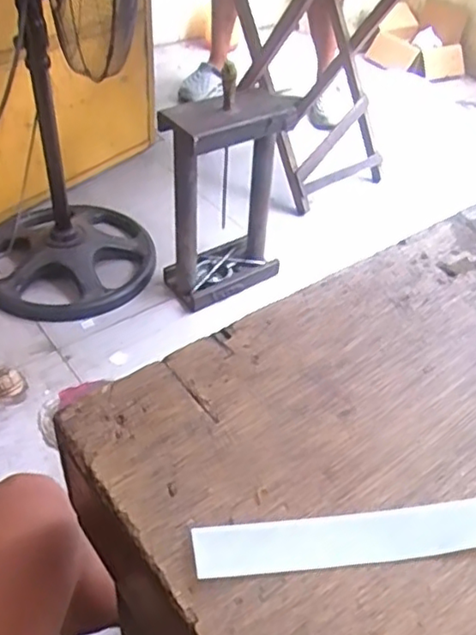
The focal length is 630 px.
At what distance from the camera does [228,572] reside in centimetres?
36.7

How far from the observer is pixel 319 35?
1.961 m

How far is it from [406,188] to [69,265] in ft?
3.438

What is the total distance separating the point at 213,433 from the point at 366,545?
12.3 centimetres

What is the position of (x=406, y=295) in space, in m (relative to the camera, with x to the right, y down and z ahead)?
(0.148, -0.020, 0.551)

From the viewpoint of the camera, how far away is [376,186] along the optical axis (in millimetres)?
1891

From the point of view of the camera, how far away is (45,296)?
1523mm

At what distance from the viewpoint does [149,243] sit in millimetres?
1605

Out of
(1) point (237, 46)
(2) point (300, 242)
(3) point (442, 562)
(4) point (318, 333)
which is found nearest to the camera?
(3) point (442, 562)

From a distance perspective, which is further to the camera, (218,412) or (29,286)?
(29,286)

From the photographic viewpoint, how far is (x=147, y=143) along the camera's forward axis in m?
1.882

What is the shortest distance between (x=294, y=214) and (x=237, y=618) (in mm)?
1503

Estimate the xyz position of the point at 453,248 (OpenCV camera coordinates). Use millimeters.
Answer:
(207, -66, 601)

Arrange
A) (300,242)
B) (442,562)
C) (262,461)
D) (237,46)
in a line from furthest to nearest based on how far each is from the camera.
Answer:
(237,46), (300,242), (262,461), (442,562)

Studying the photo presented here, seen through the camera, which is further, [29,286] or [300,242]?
[300,242]

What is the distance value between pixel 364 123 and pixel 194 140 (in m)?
0.859

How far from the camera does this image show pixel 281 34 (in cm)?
148.7

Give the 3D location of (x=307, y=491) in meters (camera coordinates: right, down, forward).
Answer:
(0.045, 0.111, 0.409)

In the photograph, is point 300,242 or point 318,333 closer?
point 318,333

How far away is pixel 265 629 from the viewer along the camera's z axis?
347mm

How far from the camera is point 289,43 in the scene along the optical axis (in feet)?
7.814

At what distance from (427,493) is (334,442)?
0.067 meters

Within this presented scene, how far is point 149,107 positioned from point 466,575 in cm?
169.4
